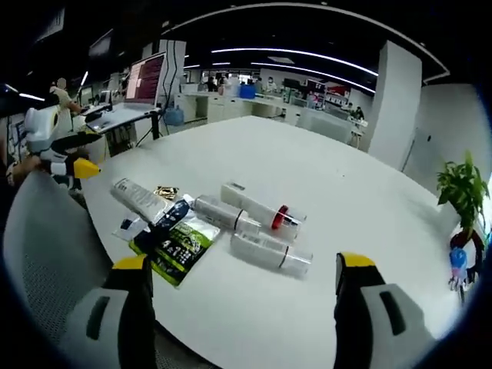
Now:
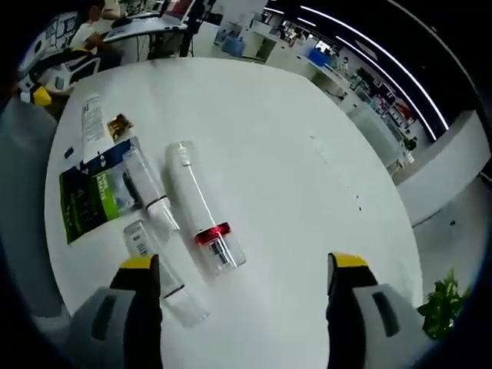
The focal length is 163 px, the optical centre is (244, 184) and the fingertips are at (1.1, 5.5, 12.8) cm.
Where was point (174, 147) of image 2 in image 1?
[226, 186]
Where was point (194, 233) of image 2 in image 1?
[269, 225]
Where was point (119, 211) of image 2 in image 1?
[211, 239]
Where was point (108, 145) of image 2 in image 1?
[168, 206]
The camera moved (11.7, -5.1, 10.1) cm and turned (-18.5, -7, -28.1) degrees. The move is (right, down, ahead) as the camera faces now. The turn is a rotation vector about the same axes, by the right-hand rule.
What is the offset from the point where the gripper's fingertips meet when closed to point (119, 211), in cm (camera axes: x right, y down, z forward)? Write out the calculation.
Match in image 1: (211, 239)
Lens distortion: too large to triangulate
Estimated depth ≈ 15.0 cm
Right of the camera ≈ -15.0 cm
Down from the camera ≈ 3.2 cm
From the fingertips = (right, down, depth) - fingertips = (-15.0, 3.2, 15.0) - (1.1, 5.5, 12.8) = (-16.1, -2.3, 2.2) cm
Would the fingertips close on that exact spot? no
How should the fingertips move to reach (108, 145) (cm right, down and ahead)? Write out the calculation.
Match in image 1: (168, 206)
Lens distortion: too large to triangulate
Estimated depth ≈ 17.2 cm
Right of the camera ≈ -20.3 cm
Down from the camera ≈ -5.7 cm
From the fingertips = (right, down, depth) - fingertips = (-20.3, -5.7, 17.2) - (1.1, 5.5, 12.8) = (-21.4, -11.2, 4.4) cm
Would the fingertips close on that exact spot? no
